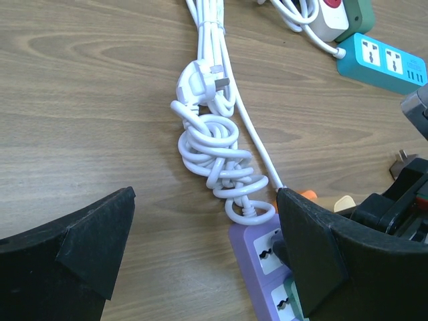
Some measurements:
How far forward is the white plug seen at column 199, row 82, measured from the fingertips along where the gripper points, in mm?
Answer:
About 105 mm.
